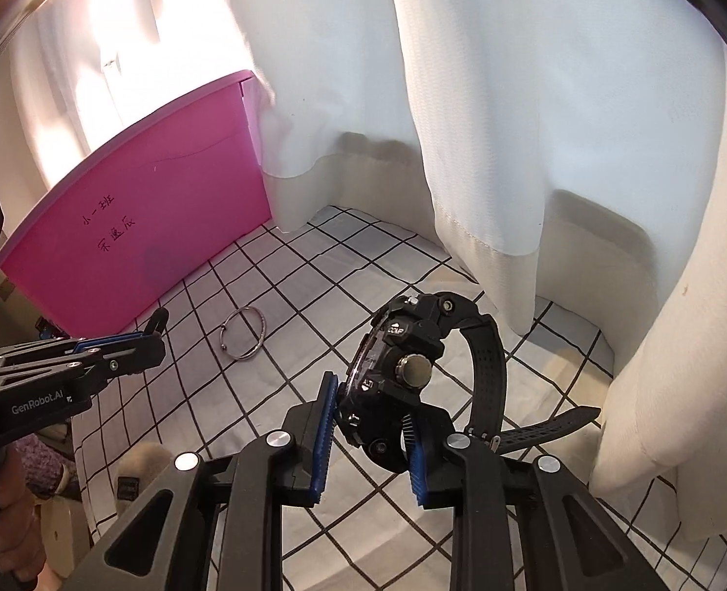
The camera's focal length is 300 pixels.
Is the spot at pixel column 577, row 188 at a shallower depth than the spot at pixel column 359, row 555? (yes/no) no
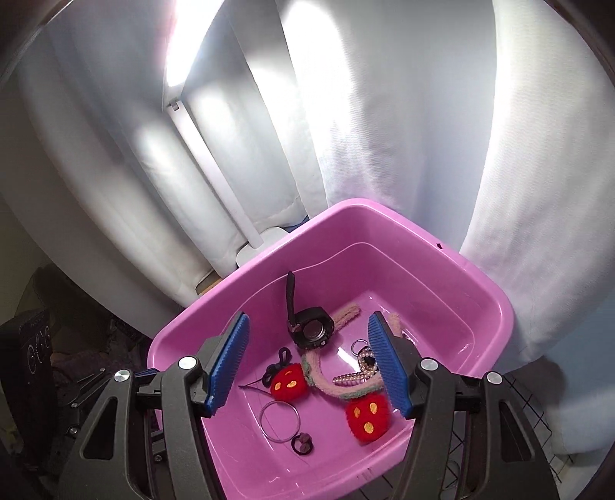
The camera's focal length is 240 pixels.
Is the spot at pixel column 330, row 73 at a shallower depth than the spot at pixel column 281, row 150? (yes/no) yes
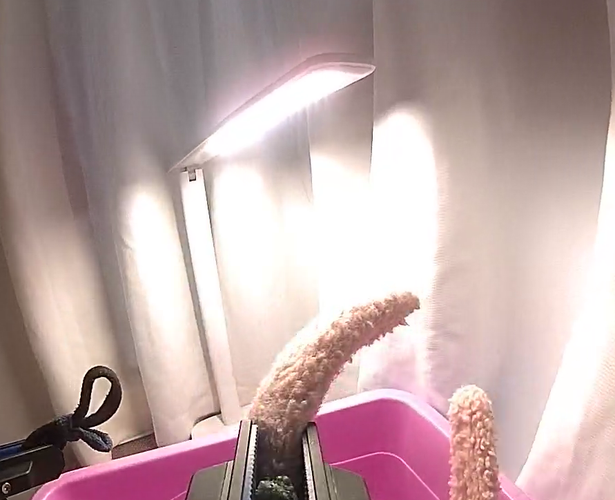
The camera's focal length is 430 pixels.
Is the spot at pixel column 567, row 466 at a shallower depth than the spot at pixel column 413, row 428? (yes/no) yes
